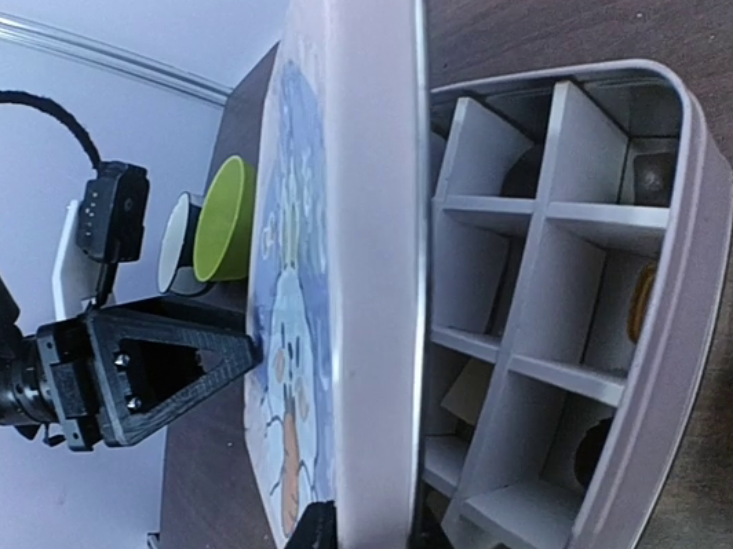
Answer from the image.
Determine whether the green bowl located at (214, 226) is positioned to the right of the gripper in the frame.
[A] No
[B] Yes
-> A
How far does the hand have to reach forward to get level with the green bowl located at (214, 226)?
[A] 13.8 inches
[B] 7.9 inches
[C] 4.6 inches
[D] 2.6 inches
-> A
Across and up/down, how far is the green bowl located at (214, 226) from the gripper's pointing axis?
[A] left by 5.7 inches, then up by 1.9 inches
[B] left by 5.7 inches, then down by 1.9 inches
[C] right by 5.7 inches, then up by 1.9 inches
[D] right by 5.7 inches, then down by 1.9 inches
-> B
